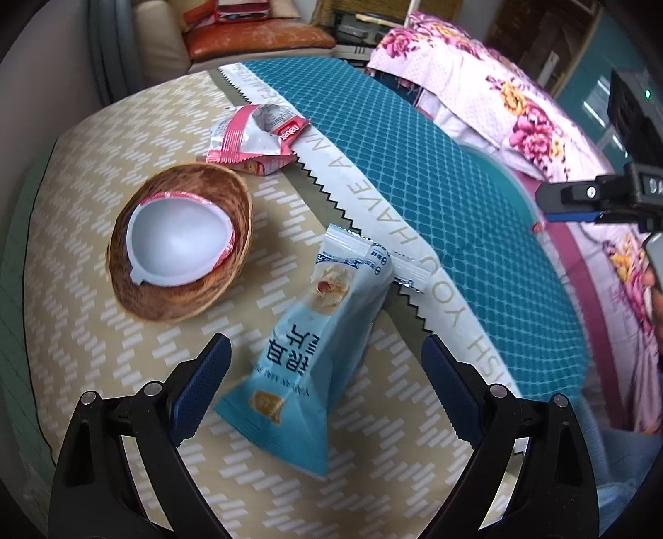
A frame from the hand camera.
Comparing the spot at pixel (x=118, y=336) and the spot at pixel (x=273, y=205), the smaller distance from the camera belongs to the spot at pixel (x=118, y=336).
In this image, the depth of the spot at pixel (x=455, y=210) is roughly 8.2 inches.
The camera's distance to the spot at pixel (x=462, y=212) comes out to 8.3 inches.
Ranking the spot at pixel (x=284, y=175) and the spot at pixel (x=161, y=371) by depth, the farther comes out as the spot at pixel (x=284, y=175).
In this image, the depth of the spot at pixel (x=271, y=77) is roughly 10.9 inches.
